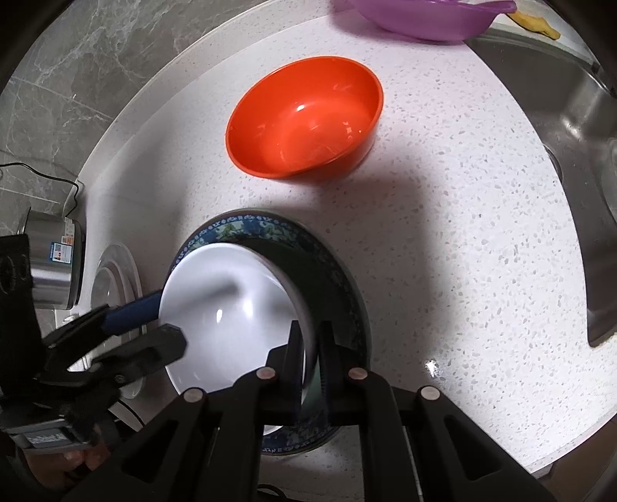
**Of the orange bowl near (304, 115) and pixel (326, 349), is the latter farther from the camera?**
nope

